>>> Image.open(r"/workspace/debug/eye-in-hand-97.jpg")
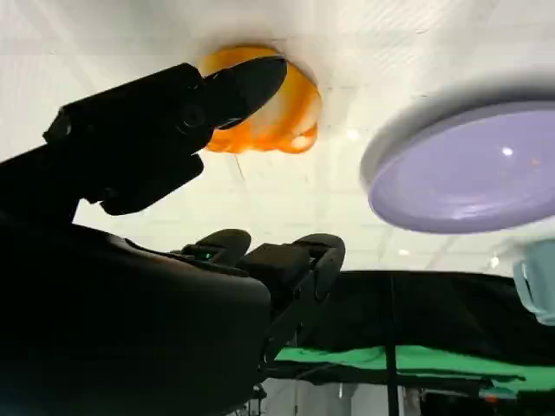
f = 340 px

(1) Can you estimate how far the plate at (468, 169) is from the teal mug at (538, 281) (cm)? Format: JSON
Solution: {"estimate_cm": 22.8}
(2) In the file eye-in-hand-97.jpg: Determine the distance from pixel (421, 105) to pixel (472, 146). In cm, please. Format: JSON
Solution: {"estimate_cm": 6.8}
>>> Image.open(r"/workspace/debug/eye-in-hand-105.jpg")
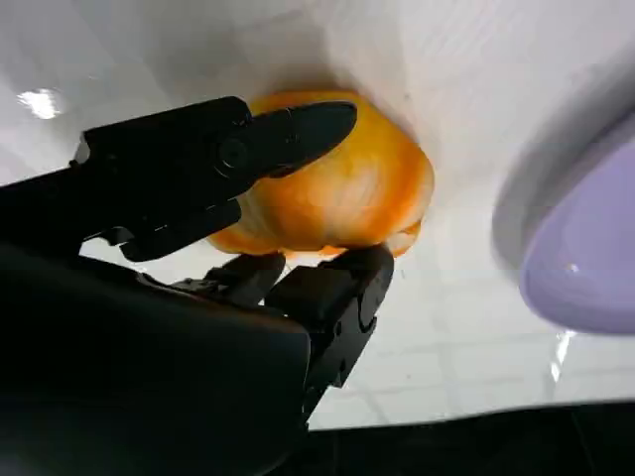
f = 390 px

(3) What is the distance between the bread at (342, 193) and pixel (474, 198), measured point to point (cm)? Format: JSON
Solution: {"estimate_cm": 9.0}
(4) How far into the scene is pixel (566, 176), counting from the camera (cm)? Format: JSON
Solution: {"estimate_cm": 16.5}
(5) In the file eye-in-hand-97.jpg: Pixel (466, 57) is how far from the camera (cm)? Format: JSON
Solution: {"estimate_cm": 21.4}
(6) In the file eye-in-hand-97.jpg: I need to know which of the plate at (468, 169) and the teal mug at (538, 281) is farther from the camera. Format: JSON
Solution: {"estimate": "teal mug"}
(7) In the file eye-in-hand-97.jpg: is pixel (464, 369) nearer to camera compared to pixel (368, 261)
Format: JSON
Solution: {"estimate": false}
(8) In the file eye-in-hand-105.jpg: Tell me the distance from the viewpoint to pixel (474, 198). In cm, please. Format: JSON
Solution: {"estimate_cm": 19.1}
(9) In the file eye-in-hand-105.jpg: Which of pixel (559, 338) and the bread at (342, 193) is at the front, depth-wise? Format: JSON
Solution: {"estimate": "bread at (342, 193)"}
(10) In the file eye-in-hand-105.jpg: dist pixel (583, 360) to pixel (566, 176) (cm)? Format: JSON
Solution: {"estimate_cm": 24.0}
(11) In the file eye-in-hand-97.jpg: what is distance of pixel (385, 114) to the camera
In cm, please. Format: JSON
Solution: {"estimate_cm": 26.2}
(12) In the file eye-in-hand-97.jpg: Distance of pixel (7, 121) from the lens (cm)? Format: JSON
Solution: {"estimate_cm": 30.0}
